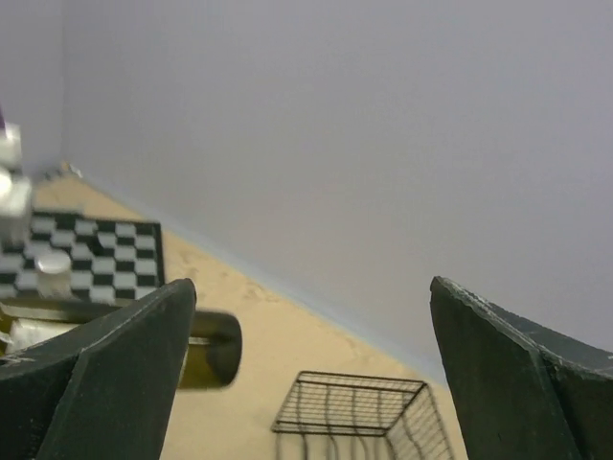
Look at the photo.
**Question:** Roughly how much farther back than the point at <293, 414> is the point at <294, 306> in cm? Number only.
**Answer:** 19.2

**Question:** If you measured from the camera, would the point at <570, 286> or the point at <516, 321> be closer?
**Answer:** point at <516, 321>

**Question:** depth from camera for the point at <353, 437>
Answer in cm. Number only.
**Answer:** 65.9

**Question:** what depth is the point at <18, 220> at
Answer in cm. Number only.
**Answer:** 23.8

